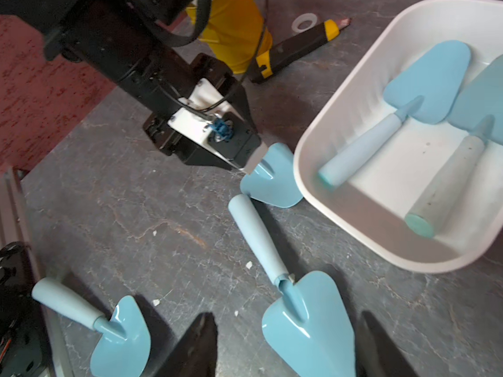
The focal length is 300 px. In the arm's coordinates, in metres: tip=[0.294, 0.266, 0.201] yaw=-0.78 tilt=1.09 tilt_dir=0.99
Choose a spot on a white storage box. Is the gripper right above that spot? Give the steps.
White storage box: at (367, 206)
Going straight down, the gripper lands at: (365, 359)
Gap right in the image ≈ 0.020 m
Gap up in the image ≈ 0.120 m
Image right, in the arm's axes = (cos(yaw), sin(yaw)) = (cos(-0.78), sin(-0.78)) = (0.711, -0.703)
Image up, in the arm's axes = (-sin(yaw), cos(yaw)) = (0.703, 0.711)
Move = gap right × image right + gap up × image up = 0.020 × (0.711, -0.703) + 0.120 × (0.703, 0.711) = (0.099, 0.071) m
Target = tip + move = (0.294, 0.266) + (0.099, 0.071) = (0.393, 0.337) m
Distance to move = √(0.099² + 0.071²) = 0.122 m
Lined up (within 0.02 m)? 0.122 ≥ 0.02, so no
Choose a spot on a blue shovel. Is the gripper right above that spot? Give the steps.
Blue shovel: at (308, 331)
Going straight down, the gripper lands at: (365, 359)
Gap right in the image ≈ -0.040 m
Gap up in the image ≈ 0.018 m
Image right, in the arm's axes = (cos(yaw), sin(yaw)) = (cos(-0.78), sin(-0.78)) = (0.711, -0.703)
Image up, in the arm's axes = (-sin(yaw), cos(yaw)) = (0.703, 0.711)
Move = gap right × image right + gap up × image up = -0.040 × (0.711, -0.703) + 0.018 × (0.703, 0.711) = (-0.016, 0.041) m
Target = tip + move = (0.294, 0.266) + (-0.016, 0.041) = (0.278, 0.307) m
Distance to move = √((-0.016)² + 0.041²) = 0.044 m
Lined up (within 0.02 m)? 0.044 ≥ 0.02, so no
